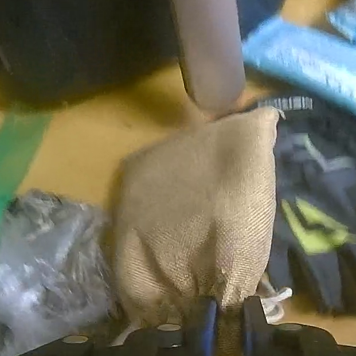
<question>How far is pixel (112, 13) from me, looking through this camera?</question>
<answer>9.6 in</answer>
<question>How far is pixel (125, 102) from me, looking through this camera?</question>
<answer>11.5 in</answer>
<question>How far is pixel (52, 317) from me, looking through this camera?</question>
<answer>7.3 in</answer>
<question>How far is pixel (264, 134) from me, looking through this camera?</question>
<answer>7.7 in</answer>
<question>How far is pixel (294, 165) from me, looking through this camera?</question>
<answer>8.9 in</answer>
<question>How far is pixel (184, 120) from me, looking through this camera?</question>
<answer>10.9 in</answer>
